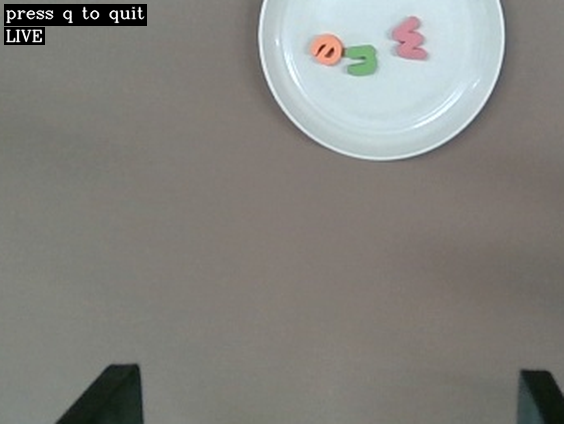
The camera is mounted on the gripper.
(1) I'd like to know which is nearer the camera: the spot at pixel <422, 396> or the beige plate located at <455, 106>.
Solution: The beige plate located at <455, 106> is the nearer one.
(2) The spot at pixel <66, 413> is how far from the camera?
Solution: Roughly 5.4 in.
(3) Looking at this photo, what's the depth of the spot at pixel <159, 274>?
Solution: Approximately 24.9 in.
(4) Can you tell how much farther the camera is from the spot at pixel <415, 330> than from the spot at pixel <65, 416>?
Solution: It's 18.6 in deeper.
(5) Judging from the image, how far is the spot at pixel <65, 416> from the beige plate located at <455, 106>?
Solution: The distance is about 17.4 in.
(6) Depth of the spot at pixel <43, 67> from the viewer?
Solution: It's 22.8 in away.
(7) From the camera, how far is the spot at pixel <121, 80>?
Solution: Around 22.5 in.
